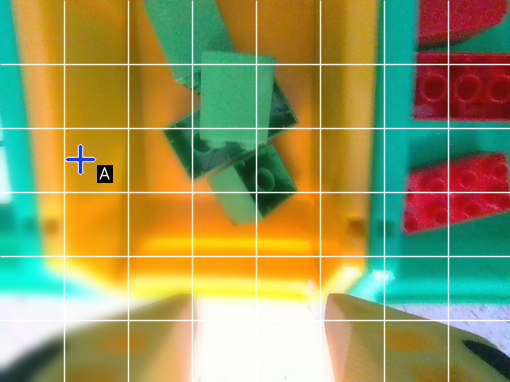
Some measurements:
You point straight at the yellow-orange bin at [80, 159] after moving 7.4 centimetres left and 2.9 centimetres up.
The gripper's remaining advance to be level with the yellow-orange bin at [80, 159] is 5.1 centimetres.
